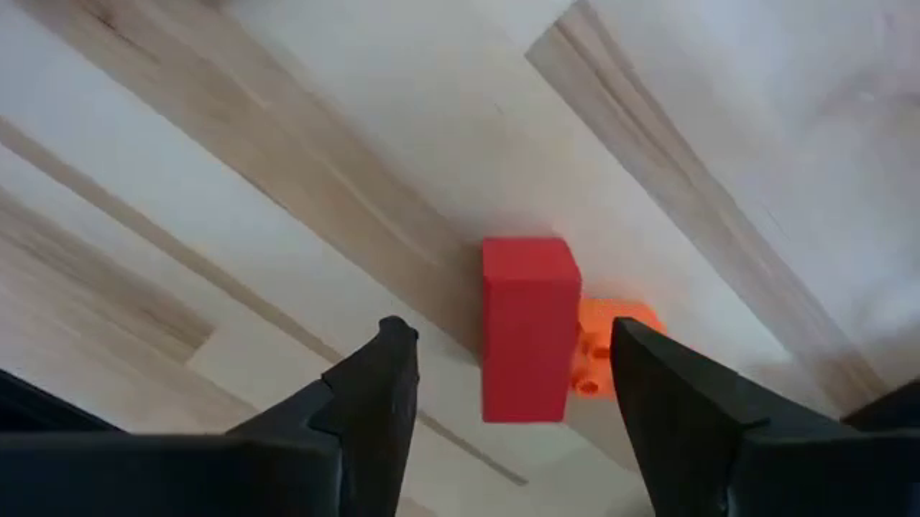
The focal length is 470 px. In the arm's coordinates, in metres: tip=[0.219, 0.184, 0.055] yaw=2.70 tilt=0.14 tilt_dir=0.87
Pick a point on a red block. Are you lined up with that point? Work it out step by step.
Red block: pixel (532, 275)
Going straight down, the gripper lands at: (508, 271)
Offset right in the image ~ 0.007 m
Offset up in the image ~ -0.001 m
Image right, in the arm's axes = (cos(yaw), sin(yaw)) = (cos(2.70), sin(2.70)) = (-0.904, 0.427)
Image up, in the arm's axes = (-sin(yaw), cos(yaw)) = (-0.427, -0.904)
Move = offset right * image right + offset up * image up = 0.007 * (-0.904, 0.427) + (-0.001) * (-0.427, -0.904) = (-0.006, 0.004) m
Goal = tip + move = (0.219, 0.184) + (-0.006, 0.004) = (0.213, 0.188) m
Length of the move = sqrt((-0.006)**2 + 0.004**2) = 0.007 m
Lined up (within 0.02 m)? 0.007 < 0.02, so yes
